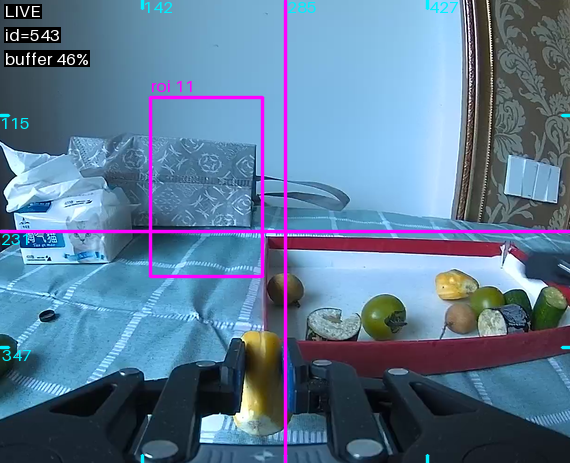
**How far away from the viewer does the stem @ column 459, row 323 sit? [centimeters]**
25.2 cm

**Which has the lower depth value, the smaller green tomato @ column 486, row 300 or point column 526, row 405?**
point column 526, row 405

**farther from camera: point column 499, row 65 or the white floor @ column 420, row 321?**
point column 499, row 65

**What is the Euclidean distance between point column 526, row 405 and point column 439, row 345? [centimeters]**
8.6 cm

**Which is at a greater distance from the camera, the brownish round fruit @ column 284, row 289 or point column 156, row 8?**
point column 156, row 8

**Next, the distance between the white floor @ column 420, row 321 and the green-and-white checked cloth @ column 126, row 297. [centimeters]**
26.5 cm

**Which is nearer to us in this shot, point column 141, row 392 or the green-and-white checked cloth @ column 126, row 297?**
point column 141, row 392

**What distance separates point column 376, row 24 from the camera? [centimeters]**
65.7 cm

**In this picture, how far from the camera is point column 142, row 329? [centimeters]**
25.1 cm

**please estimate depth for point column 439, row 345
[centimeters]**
20.1 cm

